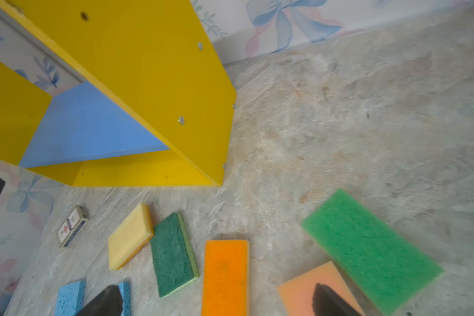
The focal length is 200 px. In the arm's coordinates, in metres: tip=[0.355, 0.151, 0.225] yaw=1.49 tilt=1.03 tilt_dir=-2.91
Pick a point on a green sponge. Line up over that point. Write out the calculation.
Green sponge: at (388, 267)
Going straight down, the gripper lands at: (286, 294)
Gap right in the picture ≈ 0.108 m
Gap up in the picture ≈ 0.024 m
Picture right, in the arm's axes = (cos(yaw), sin(yaw)) = (cos(1.49), sin(1.49)) = (0.081, 0.997)
Picture up, in the arm's axes = (-sin(yaw), cos(yaw)) = (-0.997, 0.081)
Move = gap right × picture right + gap up × picture up = 0.108 × (0.081, 0.997) + 0.024 × (-0.997, 0.081) = (-0.015, 0.110) m
New position = tip + move = (0.355, 0.151) + (-0.015, 0.110) = (0.340, 0.261) m
Distance to move = √((-0.015)² + 0.110²) = 0.111 m
Lined up to begin with (within 0.02 m)? 0.111 ≥ 0.02, so no
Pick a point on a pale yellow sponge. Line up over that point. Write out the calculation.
Pale yellow sponge: at (134, 232)
Going straight down, the gripper lands at: (286, 294)
Gap right in the picture ≈ -0.264 m
Gap up in the picture ≈ 0.099 m
Picture right, in the arm's axes = (cos(yaw), sin(yaw)) = (cos(1.49), sin(1.49)) = (0.081, 0.997)
Picture up, in the arm's axes = (-sin(yaw), cos(yaw)) = (-0.997, 0.081)
Move = gap right × picture right + gap up × picture up = -0.264 × (0.081, 0.997) + 0.099 × (-0.997, 0.081) = (-0.120, -0.255) m
New position = tip + move = (0.355, 0.151) + (-0.120, -0.255) = (0.235, -0.104) m
Distance to move = √((-0.120)² + (-0.255)²) = 0.282 m
Lined up to begin with (within 0.02 m)? 0.282 ≥ 0.02, so no
